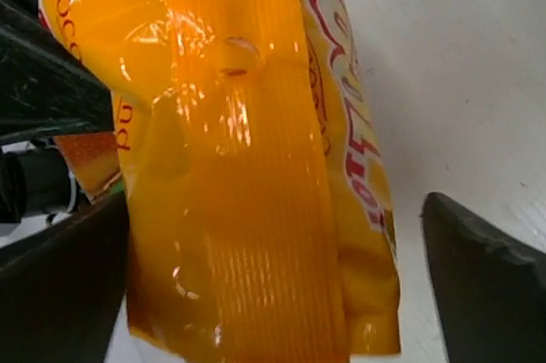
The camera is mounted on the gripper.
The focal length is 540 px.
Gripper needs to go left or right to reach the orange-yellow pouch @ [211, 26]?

Left.

